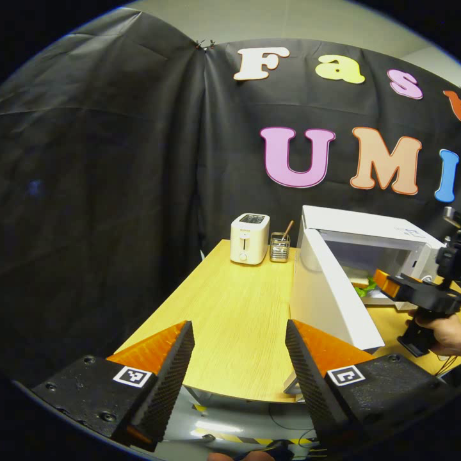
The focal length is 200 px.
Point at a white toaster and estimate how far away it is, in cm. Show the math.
Position in the image: (250, 226)
Opposite edges: (230, 237), (267, 240)
Size in the image = √((267 - 230)² + (240 - 237)²) = 37 px
Actual size ≈ 12.8 cm
Depth = focal length · actual size / size in the image = 200 · 12.8 / 37 = 69.2 cm
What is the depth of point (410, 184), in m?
0.64
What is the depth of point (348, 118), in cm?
63.6
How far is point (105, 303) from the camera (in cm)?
48.6
